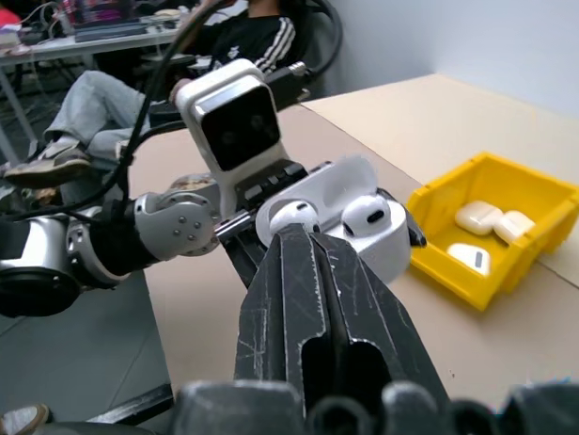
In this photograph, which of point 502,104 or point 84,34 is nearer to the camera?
point 502,104

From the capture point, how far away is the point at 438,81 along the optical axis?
0.87 metres

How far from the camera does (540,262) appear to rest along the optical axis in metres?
0.38

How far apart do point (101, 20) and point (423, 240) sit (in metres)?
1.70

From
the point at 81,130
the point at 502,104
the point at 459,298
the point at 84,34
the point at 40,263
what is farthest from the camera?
the point at 84,34

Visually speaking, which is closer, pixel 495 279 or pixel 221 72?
pixel 221 72

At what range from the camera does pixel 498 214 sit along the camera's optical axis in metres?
0.41

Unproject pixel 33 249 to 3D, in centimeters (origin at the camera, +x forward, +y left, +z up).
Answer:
(26.1, 18.5, -2.3)

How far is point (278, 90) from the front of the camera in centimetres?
19.8

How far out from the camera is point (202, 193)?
269 millimetres

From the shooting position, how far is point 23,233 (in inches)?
10.43

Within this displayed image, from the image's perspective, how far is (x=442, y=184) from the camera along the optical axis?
374mm

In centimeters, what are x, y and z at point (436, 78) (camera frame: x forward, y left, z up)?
(89.1, -35.2, 33.3)

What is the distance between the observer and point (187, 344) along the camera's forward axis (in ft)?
1.07

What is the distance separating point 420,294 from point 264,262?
0.31 metres

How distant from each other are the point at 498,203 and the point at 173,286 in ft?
1.24

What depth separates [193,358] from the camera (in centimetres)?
31.5

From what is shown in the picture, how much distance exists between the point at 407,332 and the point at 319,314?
0.01 meters

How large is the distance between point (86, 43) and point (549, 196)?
1498mm

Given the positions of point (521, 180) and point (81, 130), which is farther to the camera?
point (81, 130)

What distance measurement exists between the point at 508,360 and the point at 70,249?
1.155 feet

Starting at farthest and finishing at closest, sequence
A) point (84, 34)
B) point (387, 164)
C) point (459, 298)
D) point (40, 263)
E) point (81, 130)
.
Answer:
point (84, 34), point (81, 130), point (387, 164), point (459, 298), point (40, 263)

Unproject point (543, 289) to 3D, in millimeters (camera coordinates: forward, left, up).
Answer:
(352, -240, -68)
